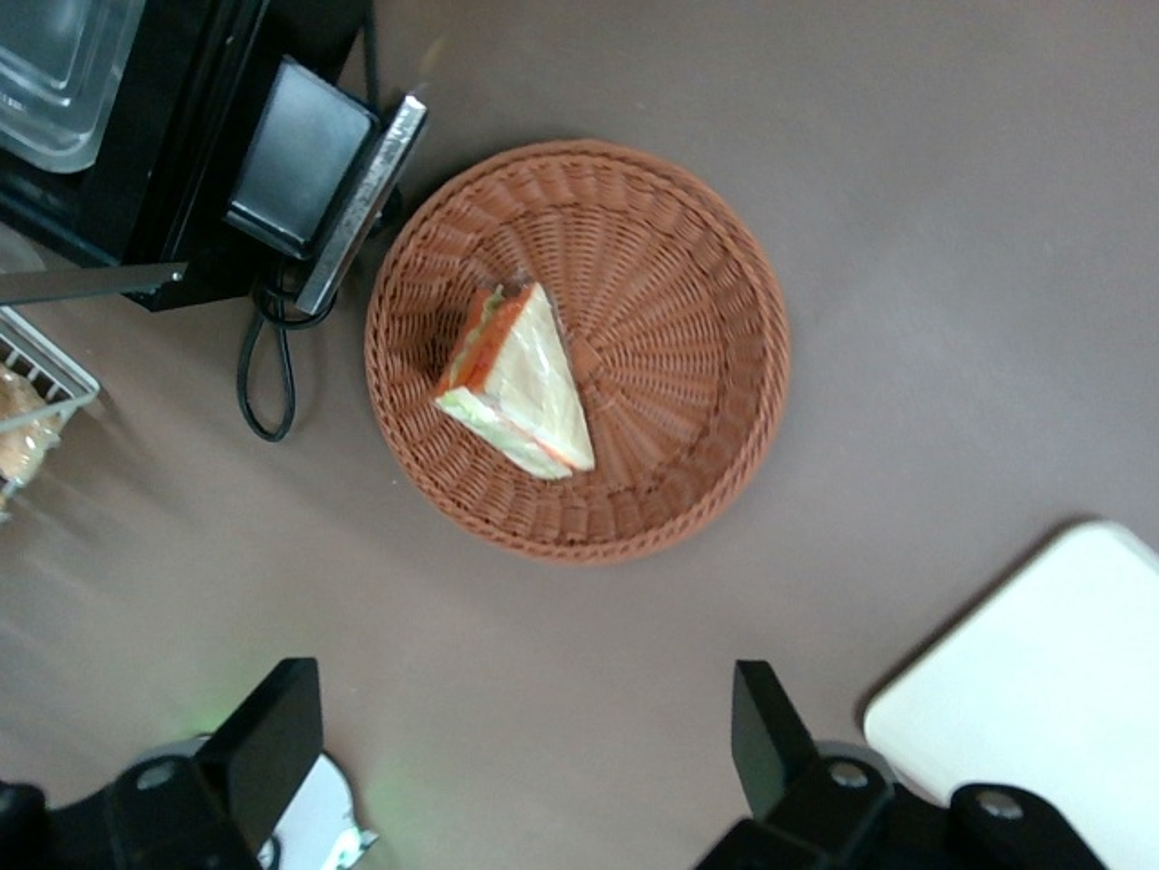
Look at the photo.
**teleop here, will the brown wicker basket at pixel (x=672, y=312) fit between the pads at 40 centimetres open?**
Yep

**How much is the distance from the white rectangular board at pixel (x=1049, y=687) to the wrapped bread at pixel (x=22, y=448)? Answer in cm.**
84.5 centimetres

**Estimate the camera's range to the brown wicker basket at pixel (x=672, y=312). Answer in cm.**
50.2 centimetres

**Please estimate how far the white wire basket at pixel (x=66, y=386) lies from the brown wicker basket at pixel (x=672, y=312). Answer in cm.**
47.8 centimetres

